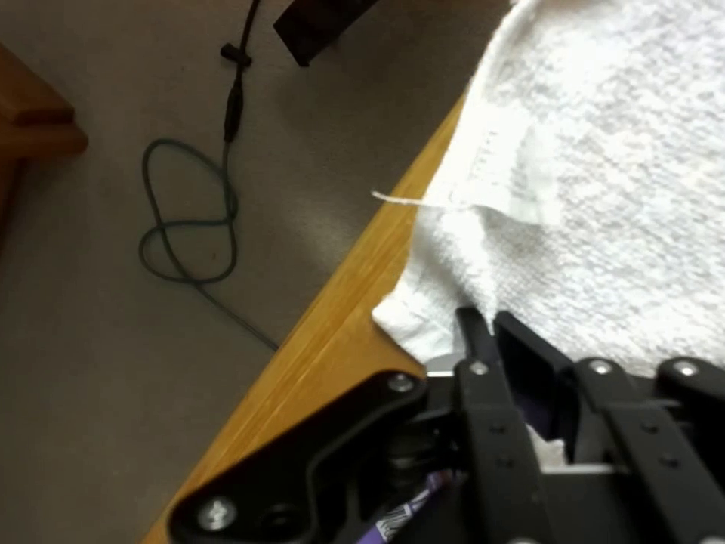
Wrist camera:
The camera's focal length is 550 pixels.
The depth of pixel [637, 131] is 0.149 m.
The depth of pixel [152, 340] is 1.369 m.
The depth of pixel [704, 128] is 0.142 m.
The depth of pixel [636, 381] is 0.119 m.
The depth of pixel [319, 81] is 1.010 m.
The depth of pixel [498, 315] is 0.159 m.
